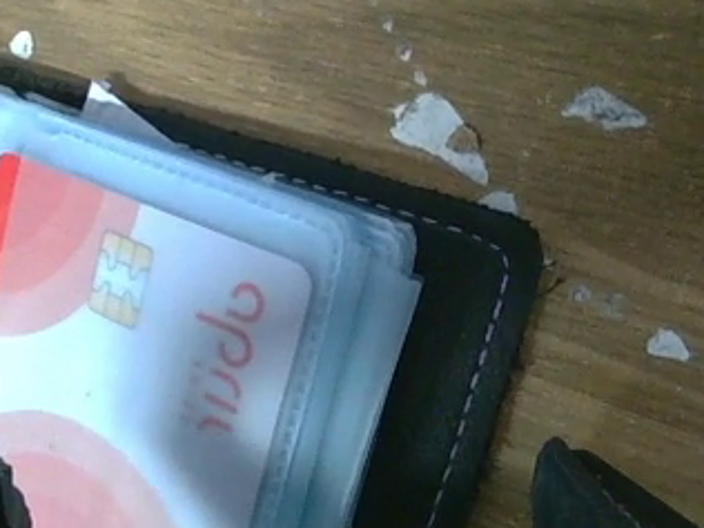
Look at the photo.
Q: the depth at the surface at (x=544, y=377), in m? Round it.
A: Around 0.10 m
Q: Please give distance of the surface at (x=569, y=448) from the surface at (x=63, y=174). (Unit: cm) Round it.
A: Around 7 cm
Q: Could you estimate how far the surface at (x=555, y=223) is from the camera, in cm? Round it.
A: Around 10 cm
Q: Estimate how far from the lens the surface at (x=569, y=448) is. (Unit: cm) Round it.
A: Around 10 cm
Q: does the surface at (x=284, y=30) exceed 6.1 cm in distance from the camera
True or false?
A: True
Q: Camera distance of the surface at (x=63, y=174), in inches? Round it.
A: Around 5 in
